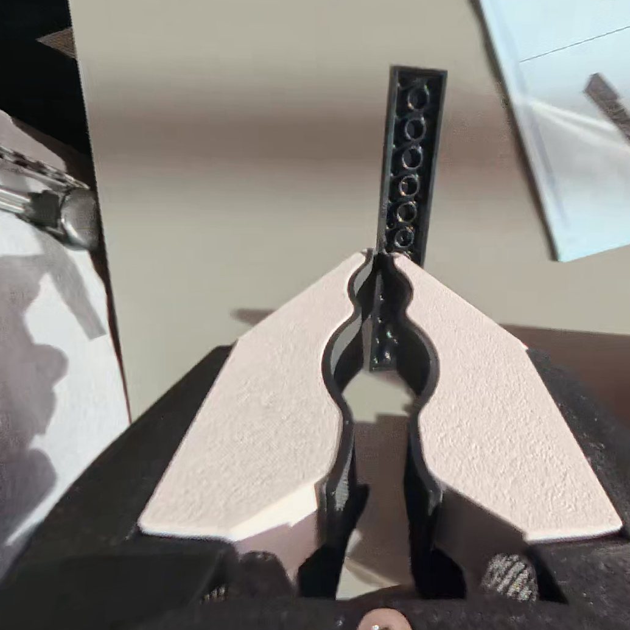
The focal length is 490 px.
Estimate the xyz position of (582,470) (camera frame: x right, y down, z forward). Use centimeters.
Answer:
(4.0, 2.3, 6.9)

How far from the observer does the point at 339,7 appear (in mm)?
242

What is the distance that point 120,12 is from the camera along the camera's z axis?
274 millimetres

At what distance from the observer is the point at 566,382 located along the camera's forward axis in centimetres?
8.4

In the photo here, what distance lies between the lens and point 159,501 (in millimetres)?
72

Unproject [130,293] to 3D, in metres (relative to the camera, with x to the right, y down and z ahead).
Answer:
(-0.091, -0.012, 0.270)

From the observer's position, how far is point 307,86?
246mm

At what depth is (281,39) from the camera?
0.250 metres

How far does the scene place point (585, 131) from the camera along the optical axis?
209mm

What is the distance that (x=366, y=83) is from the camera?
238 mm

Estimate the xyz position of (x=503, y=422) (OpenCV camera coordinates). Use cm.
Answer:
(3.2, 1.8, 7.7)

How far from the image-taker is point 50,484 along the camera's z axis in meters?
0.236
